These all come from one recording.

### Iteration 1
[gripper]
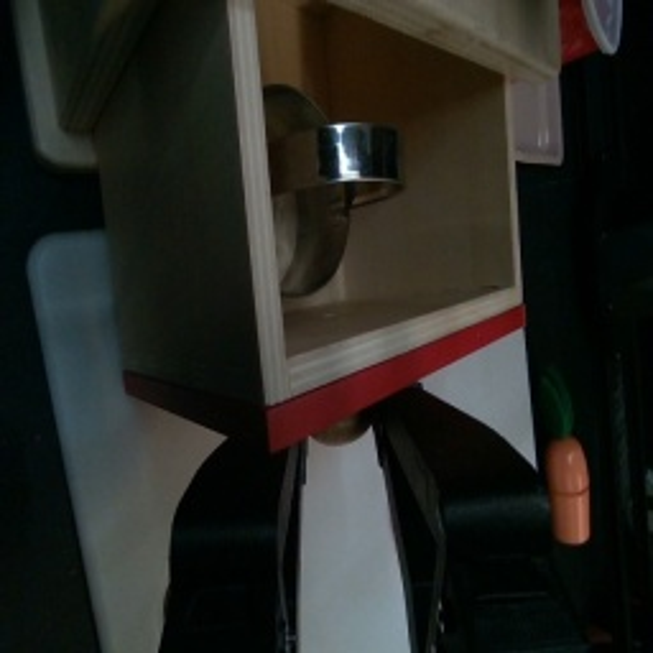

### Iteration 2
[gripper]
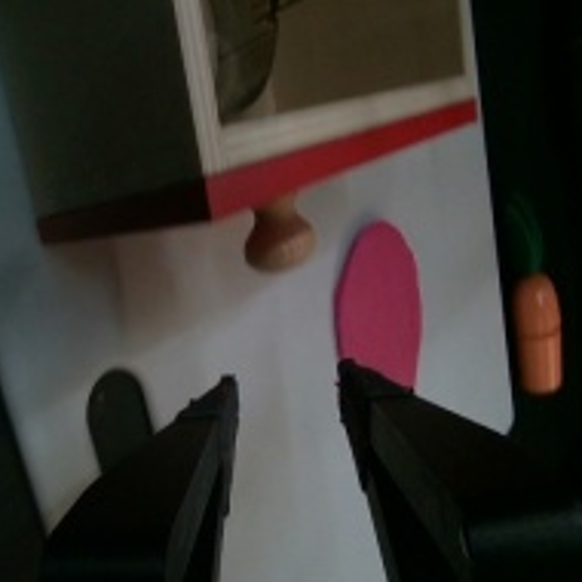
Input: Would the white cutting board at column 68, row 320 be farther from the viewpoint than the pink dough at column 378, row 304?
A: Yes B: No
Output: B
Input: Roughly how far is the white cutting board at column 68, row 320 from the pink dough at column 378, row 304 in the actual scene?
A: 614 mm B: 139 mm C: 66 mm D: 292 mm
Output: B
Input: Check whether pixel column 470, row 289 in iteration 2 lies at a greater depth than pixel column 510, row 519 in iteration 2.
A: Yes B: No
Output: A
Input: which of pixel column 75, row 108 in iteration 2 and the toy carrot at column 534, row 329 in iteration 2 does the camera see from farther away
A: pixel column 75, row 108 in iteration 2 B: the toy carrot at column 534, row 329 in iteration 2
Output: B
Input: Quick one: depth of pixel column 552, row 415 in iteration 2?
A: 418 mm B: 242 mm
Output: A
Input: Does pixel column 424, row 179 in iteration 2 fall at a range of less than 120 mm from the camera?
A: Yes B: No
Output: B
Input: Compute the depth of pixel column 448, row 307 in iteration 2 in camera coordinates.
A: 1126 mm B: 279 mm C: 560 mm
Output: B
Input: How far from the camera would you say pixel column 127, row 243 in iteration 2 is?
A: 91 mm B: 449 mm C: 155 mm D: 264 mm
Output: C
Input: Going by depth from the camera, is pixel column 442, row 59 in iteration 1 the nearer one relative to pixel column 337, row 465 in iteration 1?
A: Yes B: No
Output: A
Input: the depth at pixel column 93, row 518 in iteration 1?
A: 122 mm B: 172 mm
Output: A
